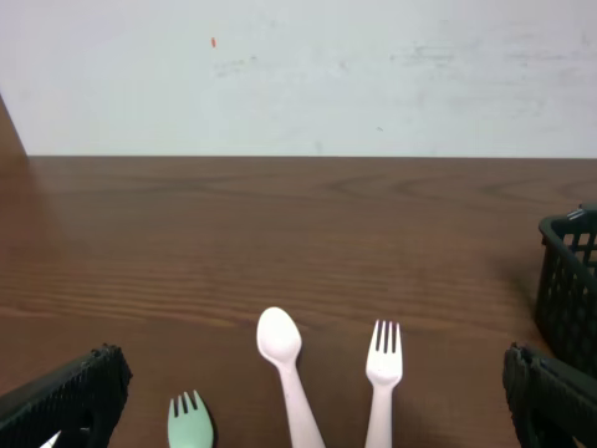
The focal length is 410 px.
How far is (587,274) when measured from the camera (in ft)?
0.76

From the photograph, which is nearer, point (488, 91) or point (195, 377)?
point (195, 377)

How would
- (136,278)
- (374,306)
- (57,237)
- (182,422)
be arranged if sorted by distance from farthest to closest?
1. (57,237)
2. (136,278)
3. (374,306)
4. (182,422)

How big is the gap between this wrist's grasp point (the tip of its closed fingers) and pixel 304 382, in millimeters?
205

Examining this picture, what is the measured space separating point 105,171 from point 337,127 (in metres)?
0.36

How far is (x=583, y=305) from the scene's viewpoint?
0.779ft

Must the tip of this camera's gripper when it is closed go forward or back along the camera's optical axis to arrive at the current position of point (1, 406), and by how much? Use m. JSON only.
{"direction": "back", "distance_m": 0.029}

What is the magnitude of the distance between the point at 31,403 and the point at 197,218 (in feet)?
1.39

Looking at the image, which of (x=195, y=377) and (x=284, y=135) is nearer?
(x=195, y=377)

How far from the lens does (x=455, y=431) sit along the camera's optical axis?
0.25m

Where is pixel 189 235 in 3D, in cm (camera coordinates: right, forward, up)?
(-12.1, 45.4, -1.3)

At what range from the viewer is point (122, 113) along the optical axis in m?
0.62

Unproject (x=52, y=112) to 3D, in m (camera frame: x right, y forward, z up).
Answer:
(-0.377, 0.627, 0.171)

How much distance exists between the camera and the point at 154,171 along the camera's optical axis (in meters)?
0.61

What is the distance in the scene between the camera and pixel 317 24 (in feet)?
1.68

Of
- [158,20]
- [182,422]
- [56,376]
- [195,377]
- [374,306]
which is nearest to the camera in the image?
[56,376]

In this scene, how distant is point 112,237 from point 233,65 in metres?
0.28

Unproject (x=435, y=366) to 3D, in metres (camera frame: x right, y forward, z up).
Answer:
(0.100, 0.290, -0.104)

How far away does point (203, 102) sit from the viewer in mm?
591

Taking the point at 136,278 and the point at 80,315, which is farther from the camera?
the point at 136,278

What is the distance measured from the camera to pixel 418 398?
10.57 inches

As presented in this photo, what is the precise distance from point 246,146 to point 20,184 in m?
0.33

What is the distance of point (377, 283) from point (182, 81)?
1.333 ft

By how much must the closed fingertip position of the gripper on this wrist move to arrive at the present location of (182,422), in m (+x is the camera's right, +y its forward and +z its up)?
(-0.075, 0.158, -0.090)

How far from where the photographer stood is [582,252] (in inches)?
12.17

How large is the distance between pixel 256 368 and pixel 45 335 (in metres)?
0.18

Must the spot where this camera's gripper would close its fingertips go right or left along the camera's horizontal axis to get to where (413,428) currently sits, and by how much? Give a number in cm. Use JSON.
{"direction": "right", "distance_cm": 7.1}
